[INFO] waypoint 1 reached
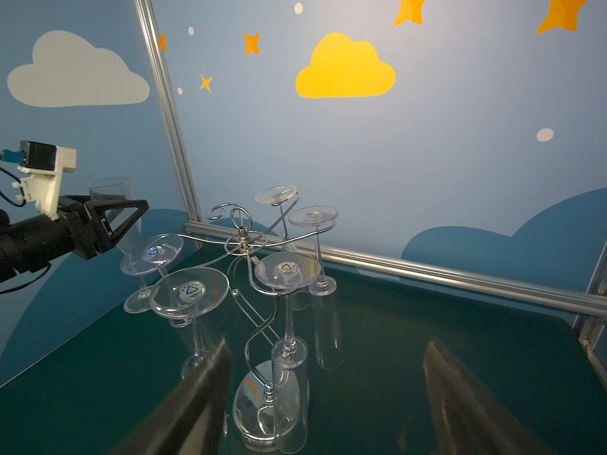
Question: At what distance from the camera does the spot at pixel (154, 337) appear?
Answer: It's 0.677 m away.

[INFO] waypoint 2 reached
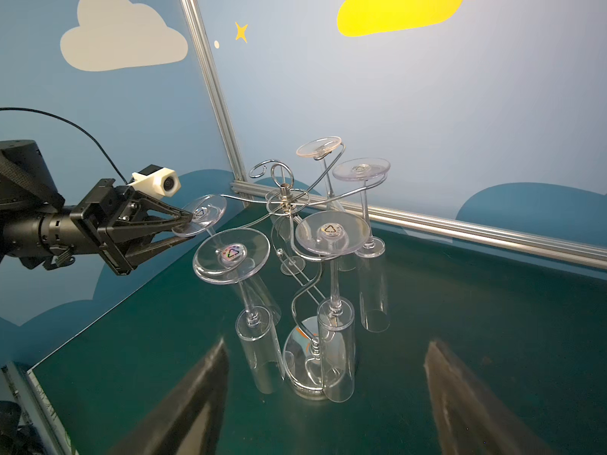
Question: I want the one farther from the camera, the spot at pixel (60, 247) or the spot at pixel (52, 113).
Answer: The spot at pixel (52, 113), it's more distant.

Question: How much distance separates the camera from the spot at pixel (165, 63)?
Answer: Looks like 0.753 m.

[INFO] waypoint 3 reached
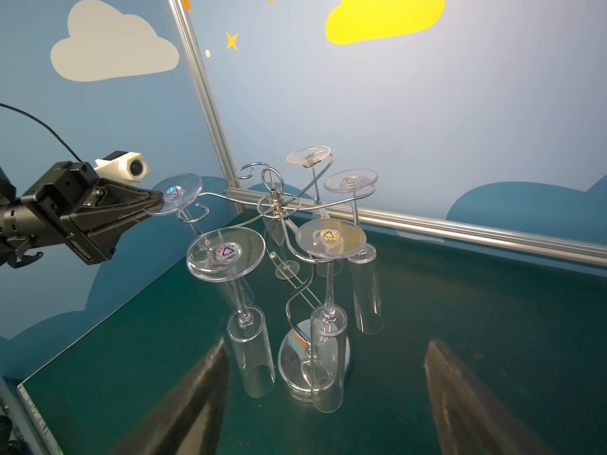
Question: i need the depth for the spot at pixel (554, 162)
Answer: The depth is 0.466 m.

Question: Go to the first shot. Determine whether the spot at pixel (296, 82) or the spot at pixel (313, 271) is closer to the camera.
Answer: The nearer one is the spot at pixel (313, 271).

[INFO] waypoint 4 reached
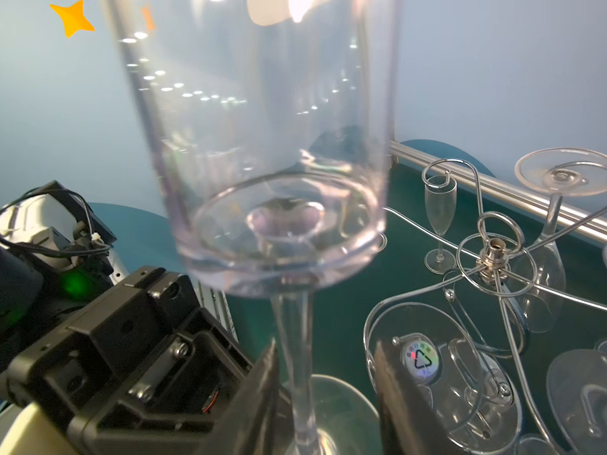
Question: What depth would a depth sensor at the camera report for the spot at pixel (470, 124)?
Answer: Looks like 0.595 m.

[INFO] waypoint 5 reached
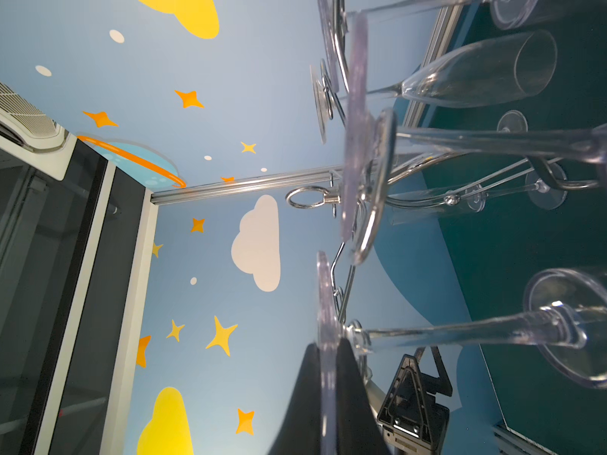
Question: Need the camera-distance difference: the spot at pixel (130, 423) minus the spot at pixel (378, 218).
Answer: Around 0.663 m, I think.

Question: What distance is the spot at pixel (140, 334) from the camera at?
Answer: The camera is 0.823 m from the spot at pixel (140, 334).

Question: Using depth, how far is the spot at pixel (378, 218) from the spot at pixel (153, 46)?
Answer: Roughly 0.587 m in a straight line.

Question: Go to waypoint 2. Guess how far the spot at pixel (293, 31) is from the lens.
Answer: About 0.619 m.

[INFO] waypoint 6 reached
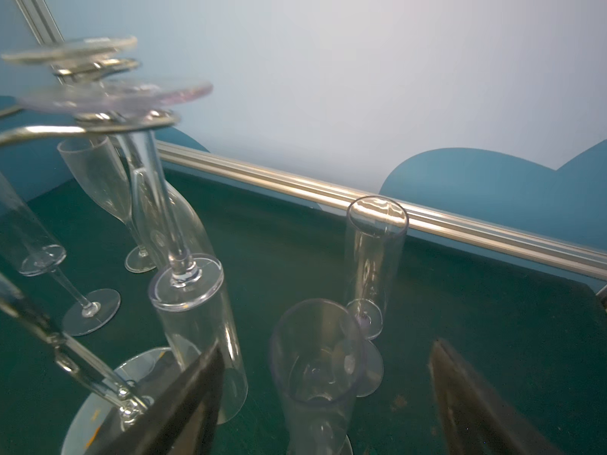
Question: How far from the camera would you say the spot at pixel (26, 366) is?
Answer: Around 0.369 m.

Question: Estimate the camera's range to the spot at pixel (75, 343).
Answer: It's roughly 0.204 m from the lens.

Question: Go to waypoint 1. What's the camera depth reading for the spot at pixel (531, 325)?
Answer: Roughly 0.571 m from the viewpoint.

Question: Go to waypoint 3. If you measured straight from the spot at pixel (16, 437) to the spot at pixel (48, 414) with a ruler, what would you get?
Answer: Close to 0.040 m.

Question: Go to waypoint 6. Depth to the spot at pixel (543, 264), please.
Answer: Around 0.427 m.

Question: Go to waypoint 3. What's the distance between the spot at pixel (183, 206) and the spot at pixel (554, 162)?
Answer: 0.668 m

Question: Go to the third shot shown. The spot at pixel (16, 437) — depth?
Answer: About 0.518 m.

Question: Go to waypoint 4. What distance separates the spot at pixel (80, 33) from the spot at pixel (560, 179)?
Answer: Close to 0.759 m.

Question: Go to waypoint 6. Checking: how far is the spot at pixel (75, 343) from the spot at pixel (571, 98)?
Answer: Roughly 0.564 m in a straight line.

